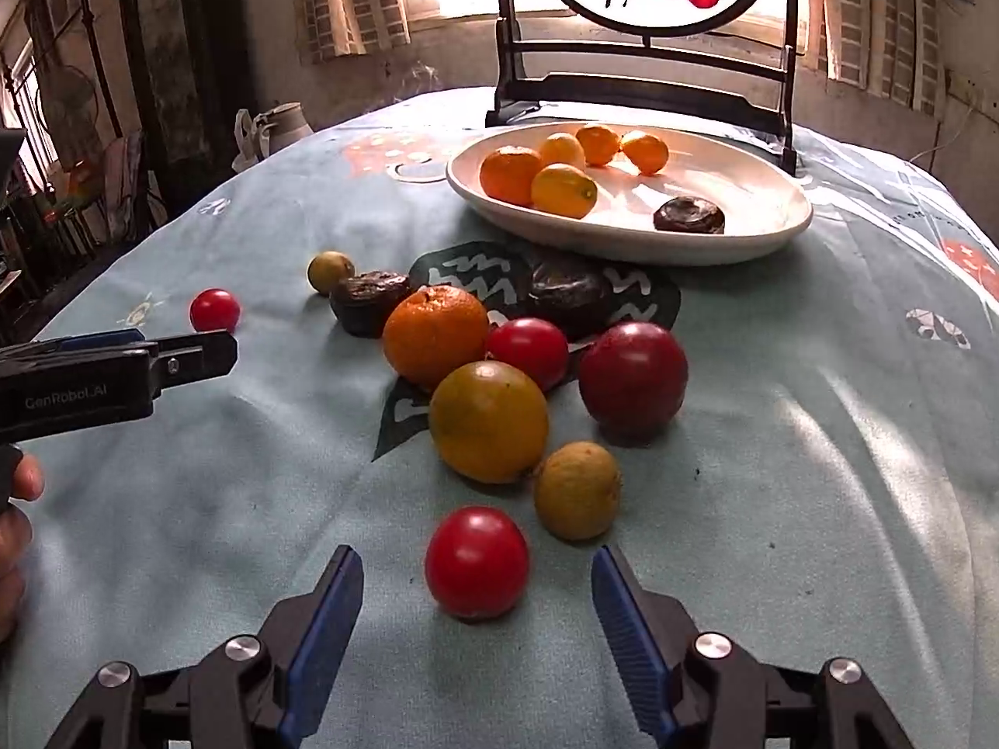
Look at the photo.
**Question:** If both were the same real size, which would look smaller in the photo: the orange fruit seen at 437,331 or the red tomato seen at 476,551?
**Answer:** The orange fruit

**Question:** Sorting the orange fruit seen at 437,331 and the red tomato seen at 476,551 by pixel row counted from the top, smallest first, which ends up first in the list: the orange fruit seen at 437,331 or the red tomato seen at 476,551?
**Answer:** The orange fruit

